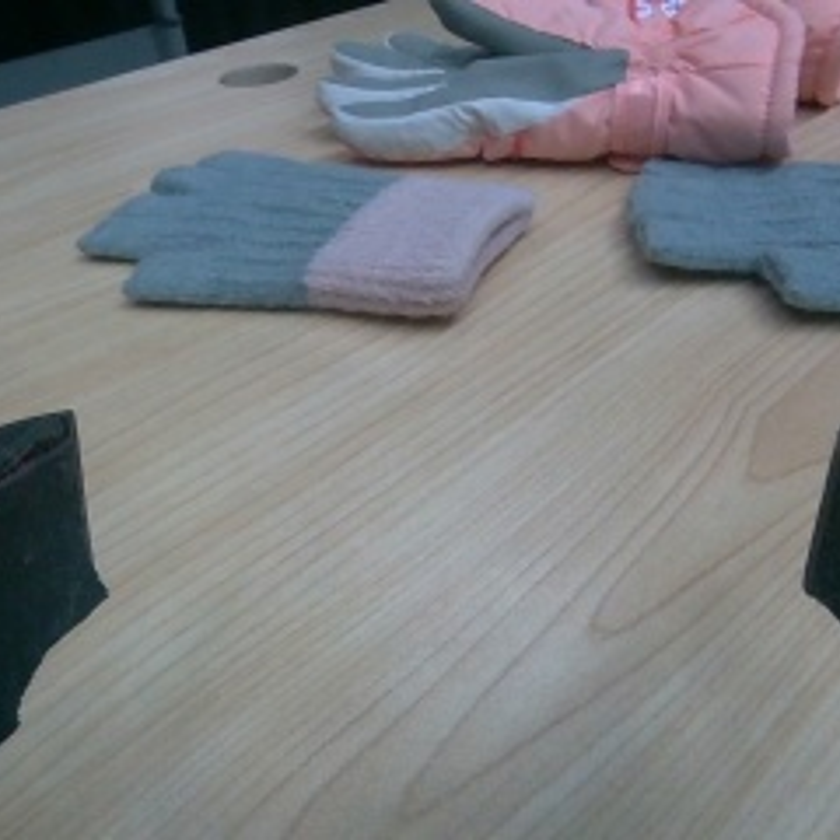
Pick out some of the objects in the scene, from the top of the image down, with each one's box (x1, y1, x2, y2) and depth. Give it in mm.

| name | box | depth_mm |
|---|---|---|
| pink and gray padded glove | [318, 0, 805, 168] | 279 |
| gray and pink knit glove | [80, 150, 532, 318] | 278 |

